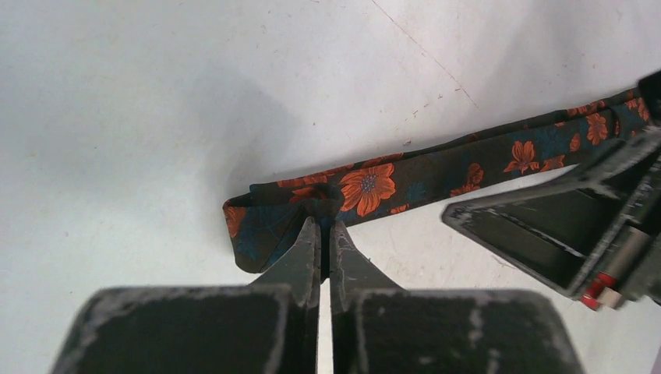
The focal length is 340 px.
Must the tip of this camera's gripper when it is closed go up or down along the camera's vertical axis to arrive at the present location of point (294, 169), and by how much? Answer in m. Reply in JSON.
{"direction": "up", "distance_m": 0.028}

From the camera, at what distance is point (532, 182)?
0.32 metres

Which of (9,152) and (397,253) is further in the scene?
(397,253)

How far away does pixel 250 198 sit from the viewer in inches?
7.12

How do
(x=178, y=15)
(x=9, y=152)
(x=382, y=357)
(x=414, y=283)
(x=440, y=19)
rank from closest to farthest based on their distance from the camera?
(x=382, y=357)
(x=9, y=152)
(x=178, y=15)
(x=440, y=19)
(x=414, y=283)

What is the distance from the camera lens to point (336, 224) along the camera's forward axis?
134 millimetres

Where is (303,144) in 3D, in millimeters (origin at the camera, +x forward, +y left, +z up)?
(195, 17, 25)

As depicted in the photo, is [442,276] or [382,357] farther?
[442,276]

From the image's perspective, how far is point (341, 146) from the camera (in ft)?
0.68

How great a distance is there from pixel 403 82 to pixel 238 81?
0.368ft

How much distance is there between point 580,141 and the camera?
328 mm

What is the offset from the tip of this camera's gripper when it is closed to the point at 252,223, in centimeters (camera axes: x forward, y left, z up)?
(2.3, 3.9, -0.1)

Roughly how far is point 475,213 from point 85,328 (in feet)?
0.69

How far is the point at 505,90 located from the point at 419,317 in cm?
30.3

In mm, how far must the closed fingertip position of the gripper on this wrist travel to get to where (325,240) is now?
30

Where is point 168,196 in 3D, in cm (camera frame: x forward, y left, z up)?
(16.2, 8.0, -0.4)

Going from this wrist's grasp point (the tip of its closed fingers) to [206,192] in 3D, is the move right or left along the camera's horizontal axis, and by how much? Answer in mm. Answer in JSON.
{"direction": "left", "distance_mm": 62}

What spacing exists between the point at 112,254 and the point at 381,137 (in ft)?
0.54

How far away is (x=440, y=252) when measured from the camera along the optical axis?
27.0 cm

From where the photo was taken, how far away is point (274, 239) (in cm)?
17.4

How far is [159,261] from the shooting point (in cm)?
16.4

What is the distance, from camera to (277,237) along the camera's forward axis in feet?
0.57

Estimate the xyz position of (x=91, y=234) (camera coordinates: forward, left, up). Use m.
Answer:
(0.148, 0.108, -0.021)

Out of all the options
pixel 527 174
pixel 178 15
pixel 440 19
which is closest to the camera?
pixel 178 15

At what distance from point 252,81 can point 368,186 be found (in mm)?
90

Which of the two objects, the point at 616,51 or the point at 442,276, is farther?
the point at 616,51
